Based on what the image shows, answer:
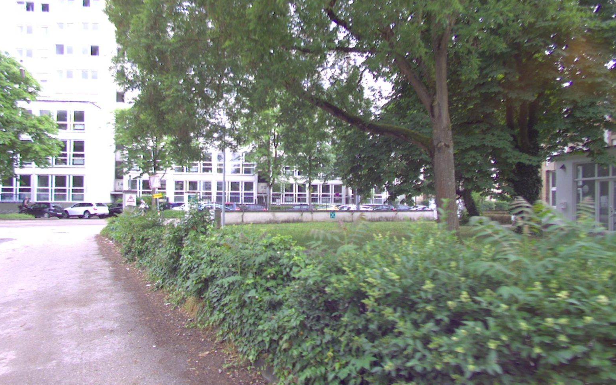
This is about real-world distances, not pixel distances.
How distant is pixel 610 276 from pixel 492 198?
22.0ft

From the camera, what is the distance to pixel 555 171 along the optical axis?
25.1 meters

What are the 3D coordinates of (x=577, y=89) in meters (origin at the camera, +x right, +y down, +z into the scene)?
(8.22, -3.06, 12.88)

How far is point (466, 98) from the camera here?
48.4 ft

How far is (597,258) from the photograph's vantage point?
28.8 feet

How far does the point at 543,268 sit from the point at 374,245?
4164mm

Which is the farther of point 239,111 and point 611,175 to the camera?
point 611,175

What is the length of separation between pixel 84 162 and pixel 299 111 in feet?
127

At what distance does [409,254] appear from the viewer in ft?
29.3

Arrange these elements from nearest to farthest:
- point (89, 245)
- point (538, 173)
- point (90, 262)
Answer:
1. point (90, 262)
2. point (89, 245)
3. point (538, 173)

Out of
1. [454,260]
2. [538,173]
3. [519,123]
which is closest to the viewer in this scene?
[454,260]

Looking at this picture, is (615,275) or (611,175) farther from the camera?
(611,175)

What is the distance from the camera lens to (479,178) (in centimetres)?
1355

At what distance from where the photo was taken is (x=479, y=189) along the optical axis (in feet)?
44.7

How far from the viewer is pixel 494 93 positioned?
1475 cm

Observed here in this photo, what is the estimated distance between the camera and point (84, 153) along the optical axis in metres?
40.8

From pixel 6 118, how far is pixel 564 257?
117ft

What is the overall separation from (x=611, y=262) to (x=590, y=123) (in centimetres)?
633

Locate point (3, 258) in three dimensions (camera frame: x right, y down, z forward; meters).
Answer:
(-8.13, 1.71, 9.97)

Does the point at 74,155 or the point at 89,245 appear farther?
the point at 74,155

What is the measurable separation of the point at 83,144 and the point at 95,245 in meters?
36.5

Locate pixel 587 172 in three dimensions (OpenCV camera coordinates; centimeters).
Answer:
(1424, -99, 2157)

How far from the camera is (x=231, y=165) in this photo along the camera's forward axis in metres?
55.6
